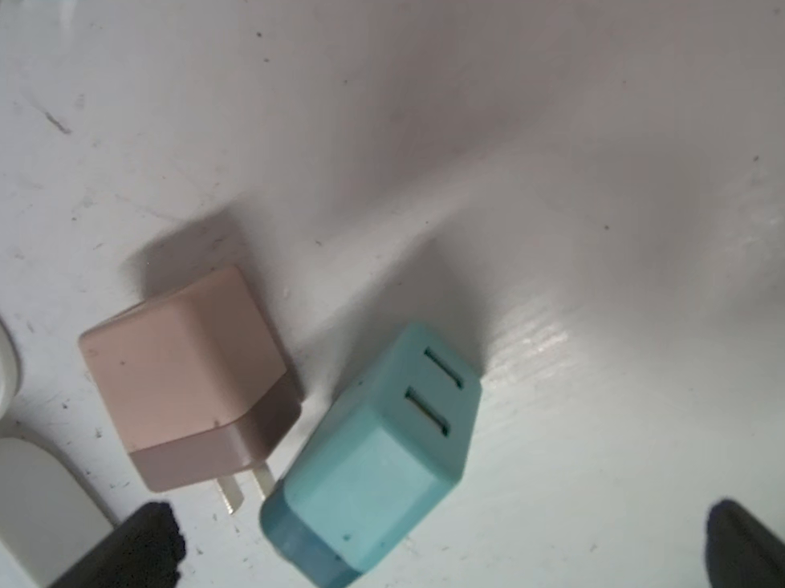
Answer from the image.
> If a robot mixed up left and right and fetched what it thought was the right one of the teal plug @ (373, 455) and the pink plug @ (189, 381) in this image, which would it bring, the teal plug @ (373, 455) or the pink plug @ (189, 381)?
The pink plug.
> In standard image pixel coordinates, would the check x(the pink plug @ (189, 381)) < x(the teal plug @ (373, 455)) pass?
Yes.
